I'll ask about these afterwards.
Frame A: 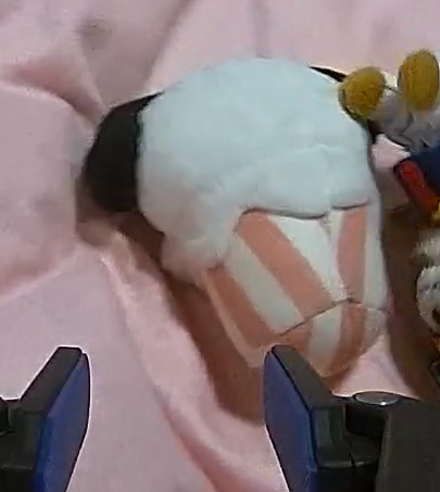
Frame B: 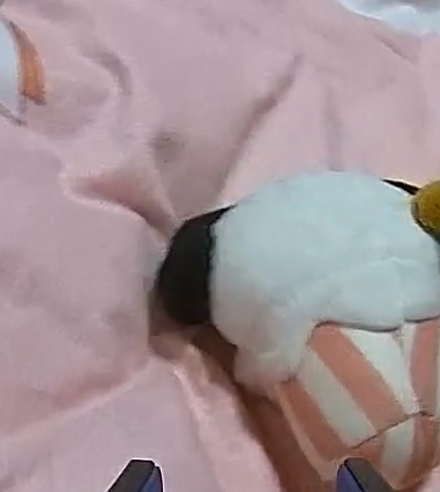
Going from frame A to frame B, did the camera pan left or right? Left.
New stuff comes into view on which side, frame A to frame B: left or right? Left.
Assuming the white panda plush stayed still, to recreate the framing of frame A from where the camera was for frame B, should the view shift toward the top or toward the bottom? Toward the bottom.
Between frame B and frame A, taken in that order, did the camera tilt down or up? Down.
